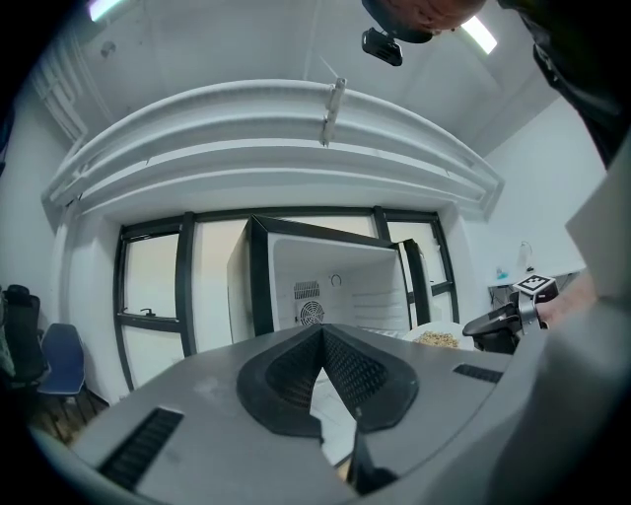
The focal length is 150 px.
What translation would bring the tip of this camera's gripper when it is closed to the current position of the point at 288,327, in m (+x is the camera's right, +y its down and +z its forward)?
(-0.085, 0.146, 0.256)

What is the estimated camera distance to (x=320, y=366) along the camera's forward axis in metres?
0.100

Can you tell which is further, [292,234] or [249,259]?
[292,234]

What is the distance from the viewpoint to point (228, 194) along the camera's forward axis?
91.3 cm

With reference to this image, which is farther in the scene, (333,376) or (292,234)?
(292,234)

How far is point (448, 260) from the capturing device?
4.567 ft

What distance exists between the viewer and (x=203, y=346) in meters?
0.837

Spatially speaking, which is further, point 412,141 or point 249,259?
point 412,141

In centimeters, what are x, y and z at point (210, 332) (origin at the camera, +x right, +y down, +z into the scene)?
(-78.4, 58.9, 87.8)

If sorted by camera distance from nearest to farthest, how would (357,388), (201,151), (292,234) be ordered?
(357,388) → (292,234) → (201,151)

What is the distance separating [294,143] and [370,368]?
3.642 ft

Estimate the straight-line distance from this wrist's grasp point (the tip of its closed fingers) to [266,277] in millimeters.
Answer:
88

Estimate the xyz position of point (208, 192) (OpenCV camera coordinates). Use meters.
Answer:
(-0.744, -0.411, 0.846)

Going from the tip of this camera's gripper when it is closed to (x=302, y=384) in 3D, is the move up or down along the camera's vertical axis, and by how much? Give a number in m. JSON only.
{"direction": "down", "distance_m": 0.034}

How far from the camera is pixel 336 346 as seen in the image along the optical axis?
0.087 metres

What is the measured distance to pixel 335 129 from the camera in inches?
28.82

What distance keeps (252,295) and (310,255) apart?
0.465ft

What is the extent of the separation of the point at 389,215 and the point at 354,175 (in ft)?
1.823

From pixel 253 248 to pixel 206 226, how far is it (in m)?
1.241

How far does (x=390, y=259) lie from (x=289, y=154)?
958mm

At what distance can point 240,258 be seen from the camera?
21.0 cm

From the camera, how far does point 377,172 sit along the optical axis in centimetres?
109.7

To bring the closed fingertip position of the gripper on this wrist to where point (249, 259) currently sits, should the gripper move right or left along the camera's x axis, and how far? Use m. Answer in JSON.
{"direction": "left", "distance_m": 0.083}

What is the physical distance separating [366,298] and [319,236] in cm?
33.9

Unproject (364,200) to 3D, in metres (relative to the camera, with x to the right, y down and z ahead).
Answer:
(0.404, -0.450, 1.212)

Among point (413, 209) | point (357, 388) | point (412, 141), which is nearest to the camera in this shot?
point (357, 388)

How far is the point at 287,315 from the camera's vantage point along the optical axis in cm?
37.5
